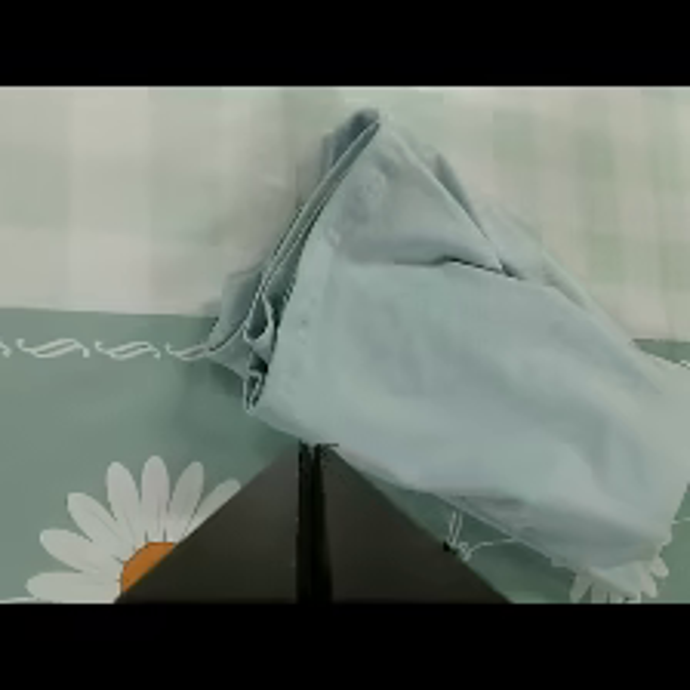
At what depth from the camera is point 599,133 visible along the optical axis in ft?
1.779

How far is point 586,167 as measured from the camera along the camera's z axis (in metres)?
0.532

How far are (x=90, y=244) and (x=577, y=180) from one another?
1.134ft

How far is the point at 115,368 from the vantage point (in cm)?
35.4

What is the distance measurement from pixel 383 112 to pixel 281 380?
18.2 cm

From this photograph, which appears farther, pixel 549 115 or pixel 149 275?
pixel 549 115

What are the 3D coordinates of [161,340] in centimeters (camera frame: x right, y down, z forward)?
(-7.9, -0.8, 36.7)

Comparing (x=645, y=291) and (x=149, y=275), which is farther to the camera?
(x=645, y=291)

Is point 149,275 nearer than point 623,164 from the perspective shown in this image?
Yes

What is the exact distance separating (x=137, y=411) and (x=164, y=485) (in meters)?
0.038

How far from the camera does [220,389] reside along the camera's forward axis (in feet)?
1.239

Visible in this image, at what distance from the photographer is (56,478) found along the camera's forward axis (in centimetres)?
33.4

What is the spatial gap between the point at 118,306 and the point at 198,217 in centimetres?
6.5

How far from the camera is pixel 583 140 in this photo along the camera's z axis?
534 mm

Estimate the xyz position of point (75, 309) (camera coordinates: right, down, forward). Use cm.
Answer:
(-11.6, -2.2, 34.9)

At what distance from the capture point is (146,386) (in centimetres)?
36.0

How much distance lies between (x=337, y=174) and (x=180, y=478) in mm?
190

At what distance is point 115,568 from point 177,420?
7.4cm

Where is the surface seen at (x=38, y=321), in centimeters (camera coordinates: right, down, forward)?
(-13.0, -1.6, 34.0)

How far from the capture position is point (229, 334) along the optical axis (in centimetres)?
38.5

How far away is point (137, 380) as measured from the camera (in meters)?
0.358
